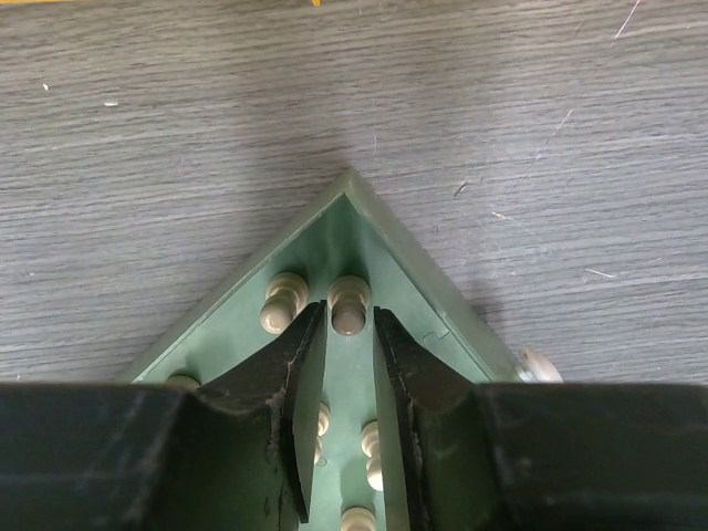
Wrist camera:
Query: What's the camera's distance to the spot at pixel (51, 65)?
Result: I'd say 6in.
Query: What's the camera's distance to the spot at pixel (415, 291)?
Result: I'd say 7in.
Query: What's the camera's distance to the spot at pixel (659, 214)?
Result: I'd say 6in.
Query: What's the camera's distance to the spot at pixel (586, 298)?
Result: I'd say 7in.
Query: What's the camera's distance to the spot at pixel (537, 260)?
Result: I'd say 7in.
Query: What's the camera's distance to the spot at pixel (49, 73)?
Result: I'd say 6in.
